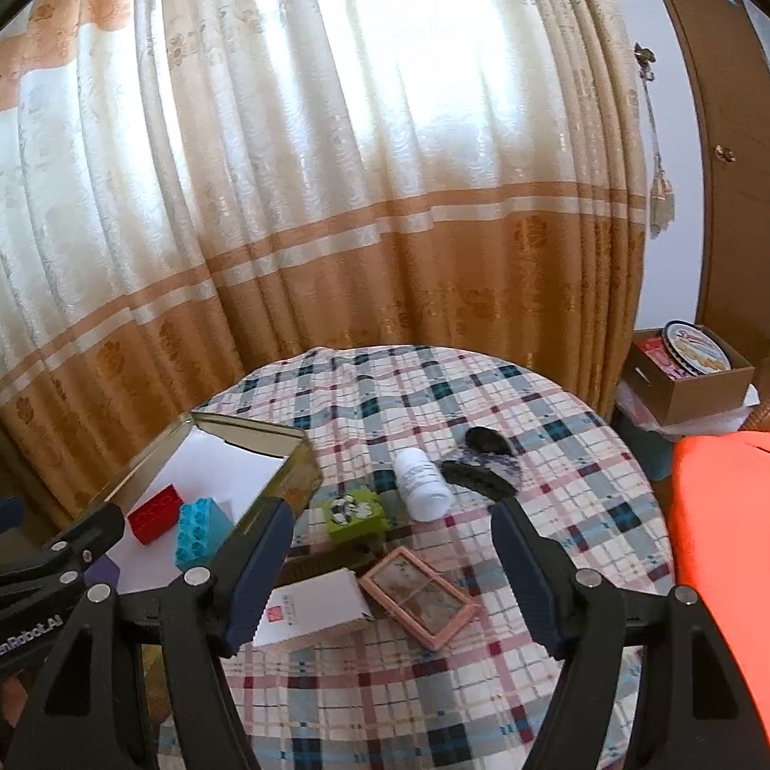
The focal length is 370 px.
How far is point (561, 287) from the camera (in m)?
0.690
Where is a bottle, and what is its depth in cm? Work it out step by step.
Pixel: (427, 496)
Opposite edges: (399, 494), (440, 474)
Span in pixels = sqrt((440 - 399)^2 + (494 - 474)^2) = 46 px
Actual span ≈ 3.3 cm
Distance = focal length * actual span / span in pixels = 370 * 3.3 / 46 = 26.5 cm
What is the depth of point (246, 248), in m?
0.564
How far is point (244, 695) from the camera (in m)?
0.170
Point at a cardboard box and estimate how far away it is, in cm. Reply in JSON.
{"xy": [321, 608], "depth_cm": 20.1}
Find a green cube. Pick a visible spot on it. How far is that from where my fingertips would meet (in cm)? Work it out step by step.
Where the fingertips would meet: pixel (392, 508), depth ≈ 12.9 cm
Green cube: pixel (355, 514), depth ≈ 25.4 cm
Forward = object depth - fingertip depth = 25.4 - 12.9 = 12.5 cm
Right of the fingertips ≈ -2.6 cm
Down from the fingertips ≈ 4.0 cm
Straight-line distance = sqrt(forward^2 + right^2 + down^2) = sqrt(12.5^2 + (-2.6)^2 + 4.0^2) = 13.4 cm
